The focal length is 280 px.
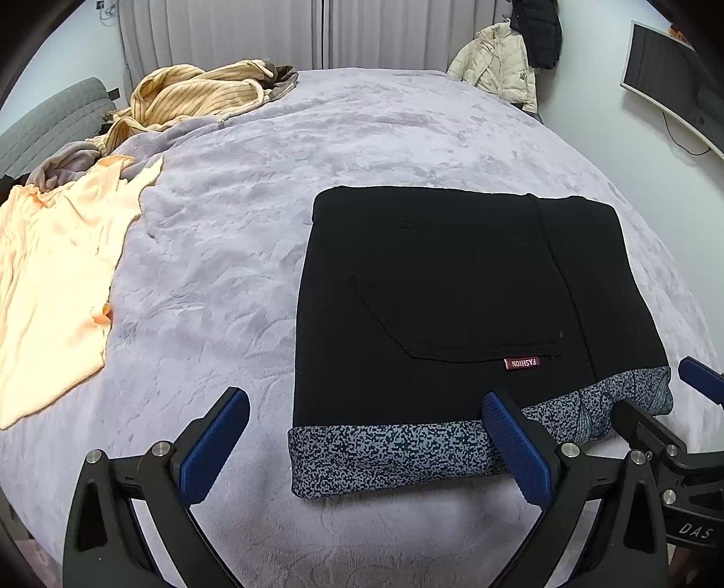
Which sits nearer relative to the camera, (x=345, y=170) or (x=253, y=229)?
(x=253, y=229)

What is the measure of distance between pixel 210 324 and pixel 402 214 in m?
0.161

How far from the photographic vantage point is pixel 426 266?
157 millimetres

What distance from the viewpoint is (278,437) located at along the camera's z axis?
14.1 centimetres

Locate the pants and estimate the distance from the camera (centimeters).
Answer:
[453, 289], 14.8 centimeters

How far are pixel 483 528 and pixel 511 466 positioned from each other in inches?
3.05

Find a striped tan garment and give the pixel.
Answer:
(195, 95)

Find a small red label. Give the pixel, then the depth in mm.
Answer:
(521, 362), 124 mm

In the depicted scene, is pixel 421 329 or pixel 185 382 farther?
pixel 185 382

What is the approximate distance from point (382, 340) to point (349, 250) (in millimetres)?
64

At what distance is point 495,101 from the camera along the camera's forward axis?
673 mm

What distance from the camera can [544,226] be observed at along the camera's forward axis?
175 millimetres

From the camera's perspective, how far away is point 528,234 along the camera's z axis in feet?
0.564

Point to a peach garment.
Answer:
(50, 280)

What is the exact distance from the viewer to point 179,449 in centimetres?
6.3

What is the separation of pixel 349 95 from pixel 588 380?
2.595 feet

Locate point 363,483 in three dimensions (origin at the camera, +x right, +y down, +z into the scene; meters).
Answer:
(0.000, 0.075, 0.103)

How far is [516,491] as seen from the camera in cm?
11.8

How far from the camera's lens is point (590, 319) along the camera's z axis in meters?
0.135

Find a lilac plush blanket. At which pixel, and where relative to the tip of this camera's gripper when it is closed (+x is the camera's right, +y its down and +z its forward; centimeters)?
(253, 235), offset (-10.7, -10.5, 11.9)

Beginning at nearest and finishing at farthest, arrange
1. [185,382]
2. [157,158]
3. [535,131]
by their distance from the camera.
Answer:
[185,382], [157,158], [535,131]

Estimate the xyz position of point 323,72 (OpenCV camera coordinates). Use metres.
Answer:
(-0.179, -1.041, 0.894)
